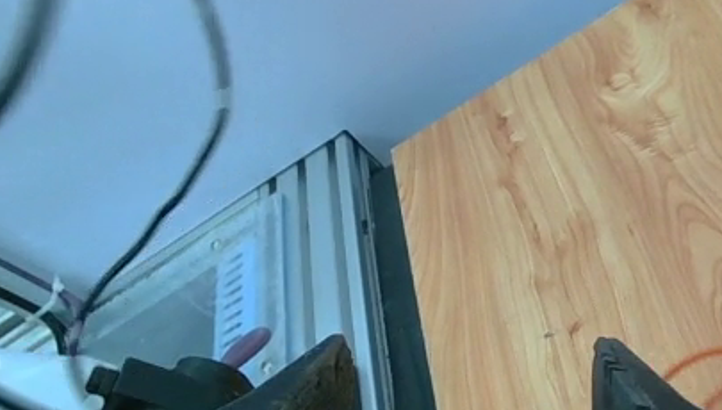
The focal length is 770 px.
1. Tell me the distance between the camera and the point at column 412, row 175. (in mm)
539 millimetres.
2. What is the Euclidean distance between the point at column 507, row 336 and the point at column 11, row 319? (in mm)
469 millimetres.
3. What distance is there between the point at column 624, row 173 and the point at column 412, row 175? (in mm)
166 millimetres.
